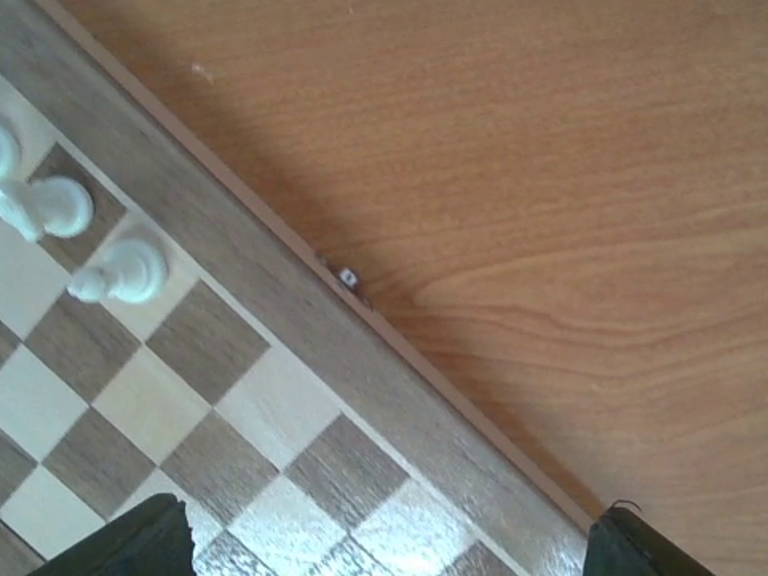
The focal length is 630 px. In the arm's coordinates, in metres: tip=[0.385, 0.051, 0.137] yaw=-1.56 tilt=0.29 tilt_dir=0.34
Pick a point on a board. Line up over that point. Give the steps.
Board: at (388, 552)
Going straight down, the gripper lands at: (429, 359)
Offset right in the picture ≈ -0.012 m
Offset up in the picture ≈ -0.064 m
Picture right, in the arm's axes = (cos(yaw), sin(yaw)) = (cos(-1.56), sin(-1.56)) = (0.011, -1.000)
Picture up, in the arm's axes = (-sin(yaw), cos(yaw)) = (1.000, 0.011)
Move = offset right × picture right + offset up × picture up = -0.012 × (0.011, -1.000) + (-0.064) × (1.000, 0.011) = (-0.064, 0.011) m
New position = tip + move = (0.385, 0.051) + (-0.064, 0.011) = (0.321, 0.062) m
Distance to move = √((-0.064)² + 0.011²) = 0.065 m
Already lined up (within 0.02 m)? 0.065 ≥ 0.02, so no
